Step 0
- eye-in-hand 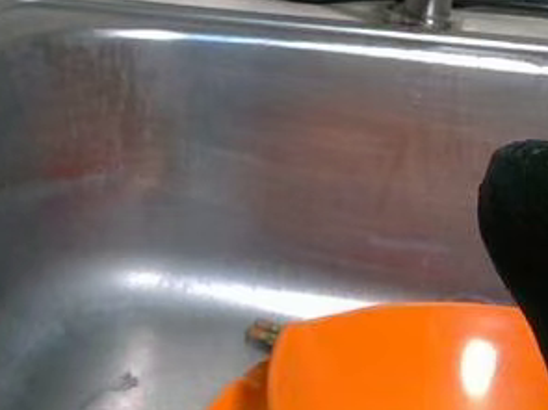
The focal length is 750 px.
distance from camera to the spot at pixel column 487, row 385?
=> 39.0 centimeters.
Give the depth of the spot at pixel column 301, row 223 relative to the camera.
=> 46.0 centimeters.
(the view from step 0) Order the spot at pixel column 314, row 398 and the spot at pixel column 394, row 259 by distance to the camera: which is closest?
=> The spot at pixel column 314, row 398.
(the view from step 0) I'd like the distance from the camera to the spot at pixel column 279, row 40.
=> 41.5 centimeters.
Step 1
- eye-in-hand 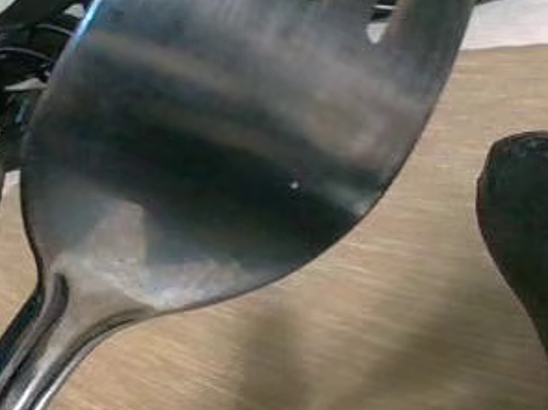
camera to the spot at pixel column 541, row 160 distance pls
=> 9.3 centimeters.
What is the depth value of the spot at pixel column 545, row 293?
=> 9.4 centimeters.
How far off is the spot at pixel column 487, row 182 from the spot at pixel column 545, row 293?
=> 1.7 centimeters.
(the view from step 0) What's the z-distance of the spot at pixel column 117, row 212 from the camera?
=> 44.2 centimeters.
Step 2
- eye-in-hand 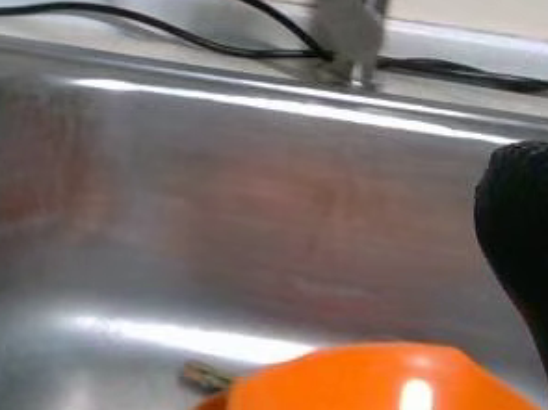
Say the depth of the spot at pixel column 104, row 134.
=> 42.8 centimeters.
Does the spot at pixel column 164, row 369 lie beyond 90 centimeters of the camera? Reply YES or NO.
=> NO.
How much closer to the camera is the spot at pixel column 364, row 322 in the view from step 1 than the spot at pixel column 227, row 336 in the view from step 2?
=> 24.9 centimeters.
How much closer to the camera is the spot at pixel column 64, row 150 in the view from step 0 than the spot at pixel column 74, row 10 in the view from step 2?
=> 9.1 centimeters.
